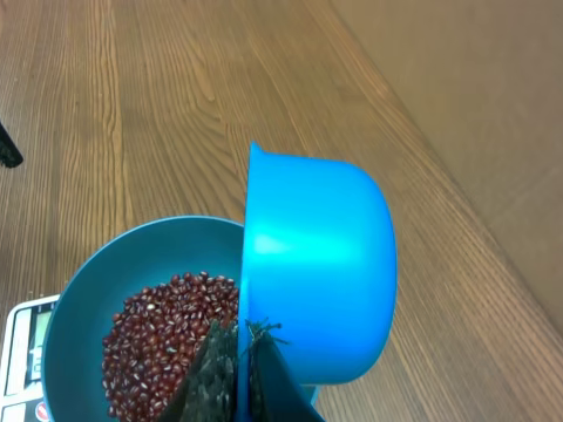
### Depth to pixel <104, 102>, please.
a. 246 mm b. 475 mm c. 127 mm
b

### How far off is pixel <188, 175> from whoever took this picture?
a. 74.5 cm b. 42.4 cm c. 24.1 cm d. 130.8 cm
b

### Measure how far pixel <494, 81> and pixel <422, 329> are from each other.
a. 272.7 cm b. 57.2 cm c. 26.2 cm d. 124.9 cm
c

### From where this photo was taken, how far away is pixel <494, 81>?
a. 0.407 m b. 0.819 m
a

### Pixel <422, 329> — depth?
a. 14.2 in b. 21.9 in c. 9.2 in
a

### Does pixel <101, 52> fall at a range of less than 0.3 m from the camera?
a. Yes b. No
b

